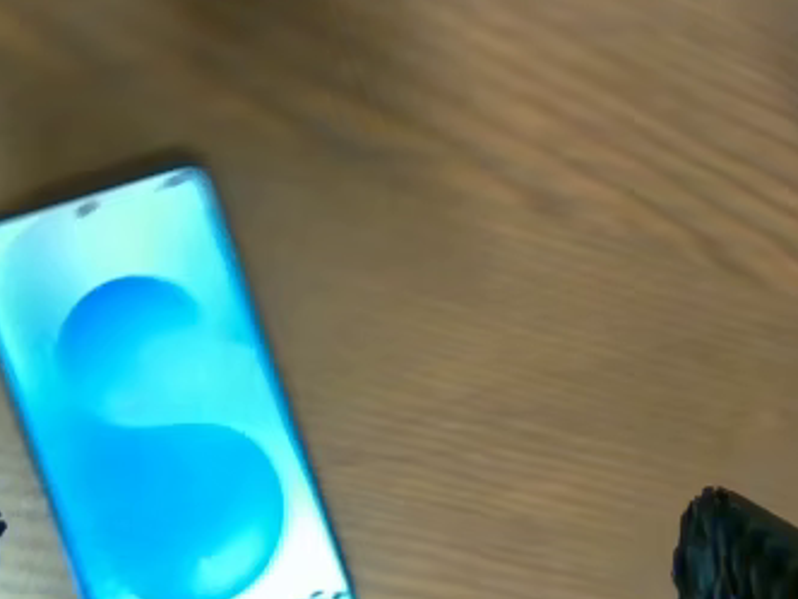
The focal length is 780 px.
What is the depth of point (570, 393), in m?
0.29
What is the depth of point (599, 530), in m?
0.29
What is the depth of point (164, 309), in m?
0.24
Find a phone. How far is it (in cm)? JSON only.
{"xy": [104, 273], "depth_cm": 23.2}
